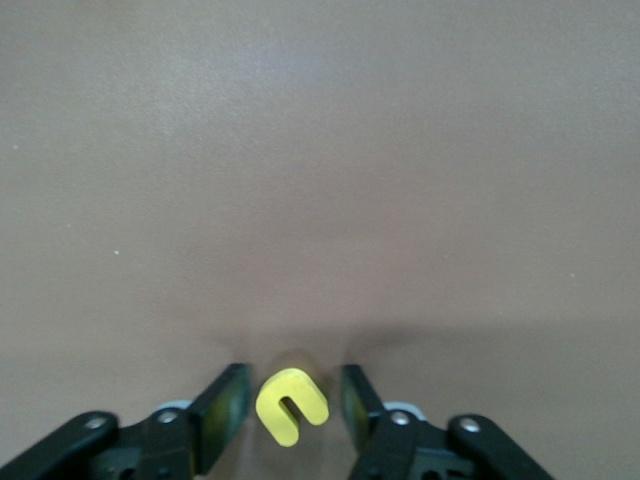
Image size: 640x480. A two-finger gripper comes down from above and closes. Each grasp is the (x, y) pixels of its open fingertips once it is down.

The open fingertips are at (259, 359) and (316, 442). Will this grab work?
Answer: Yes

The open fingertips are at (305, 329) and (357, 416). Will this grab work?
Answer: No

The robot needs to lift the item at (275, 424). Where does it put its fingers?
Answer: [[245, 432], [338, 363]]

